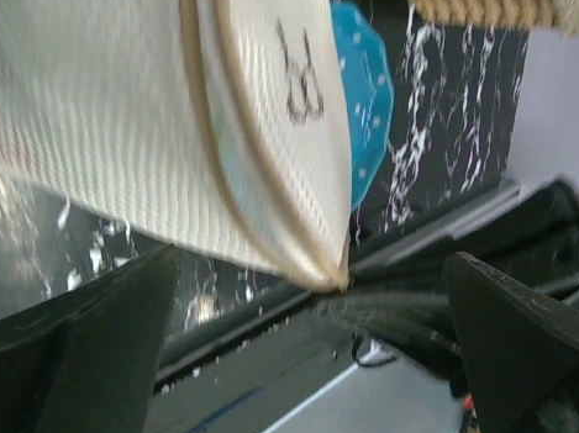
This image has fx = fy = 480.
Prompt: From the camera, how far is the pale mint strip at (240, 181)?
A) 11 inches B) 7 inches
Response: B

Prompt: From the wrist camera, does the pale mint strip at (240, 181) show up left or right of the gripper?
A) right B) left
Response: B

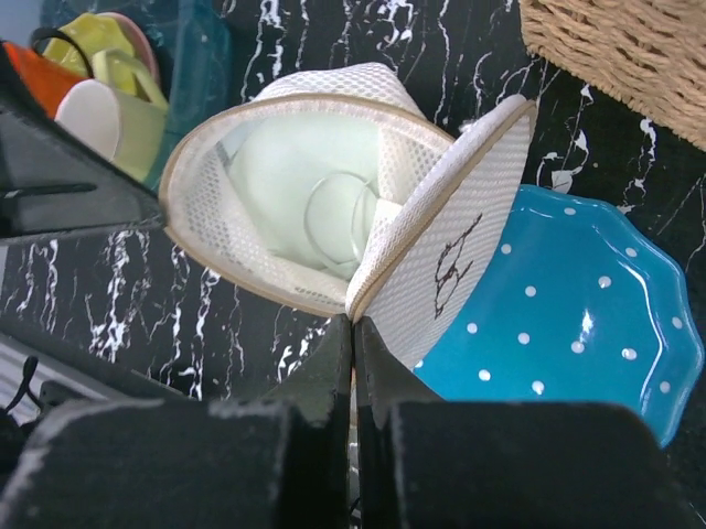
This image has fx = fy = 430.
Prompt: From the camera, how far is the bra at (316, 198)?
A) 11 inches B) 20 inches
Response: A

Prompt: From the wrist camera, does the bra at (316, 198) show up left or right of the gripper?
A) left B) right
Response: A

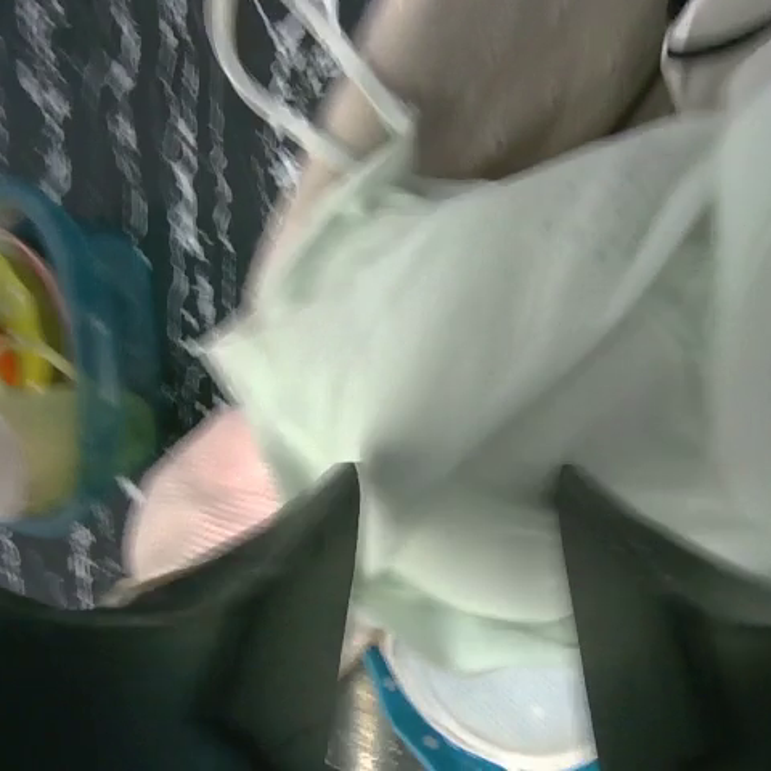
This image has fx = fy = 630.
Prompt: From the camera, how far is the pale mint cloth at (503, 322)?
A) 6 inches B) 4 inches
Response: A

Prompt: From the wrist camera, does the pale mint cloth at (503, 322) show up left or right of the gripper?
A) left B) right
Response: B

